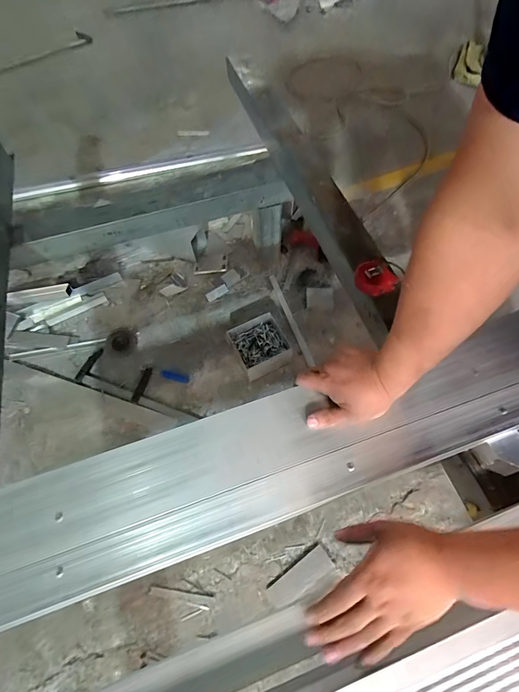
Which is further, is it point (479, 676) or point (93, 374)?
point (93, 374)

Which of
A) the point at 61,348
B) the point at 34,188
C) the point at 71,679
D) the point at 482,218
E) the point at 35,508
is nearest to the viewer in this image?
the point at 482,218

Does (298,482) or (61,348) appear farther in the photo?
(61,348)

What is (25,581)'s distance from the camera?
410 millimetres

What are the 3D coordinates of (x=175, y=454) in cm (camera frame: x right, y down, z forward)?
(-10.8, 14.0, 46.9)

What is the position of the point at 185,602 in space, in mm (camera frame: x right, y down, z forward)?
(-171, 593, 842)

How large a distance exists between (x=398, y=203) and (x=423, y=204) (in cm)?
10.6

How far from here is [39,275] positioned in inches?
53.71

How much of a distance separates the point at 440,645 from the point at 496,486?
0.248 m

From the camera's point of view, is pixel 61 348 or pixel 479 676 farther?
pixel 61 348

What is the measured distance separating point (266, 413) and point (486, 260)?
0.309 m

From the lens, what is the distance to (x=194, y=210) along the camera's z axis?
1.039m

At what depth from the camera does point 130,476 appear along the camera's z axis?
0.460 m

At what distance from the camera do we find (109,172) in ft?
5.022

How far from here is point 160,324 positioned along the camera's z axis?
4.085 ft

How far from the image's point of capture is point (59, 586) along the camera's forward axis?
1.328 ft

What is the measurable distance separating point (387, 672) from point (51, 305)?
1.291 m

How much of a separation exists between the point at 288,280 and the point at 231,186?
16.19 inches

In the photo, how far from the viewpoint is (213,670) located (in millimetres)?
401

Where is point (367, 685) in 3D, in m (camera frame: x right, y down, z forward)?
(0.106, 0.333, 0.356)

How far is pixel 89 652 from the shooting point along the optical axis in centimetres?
80.0

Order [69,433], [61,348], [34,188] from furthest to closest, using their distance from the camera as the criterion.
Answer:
[34,188] > [61,348] > [69,433]

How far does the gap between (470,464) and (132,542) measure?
491mm
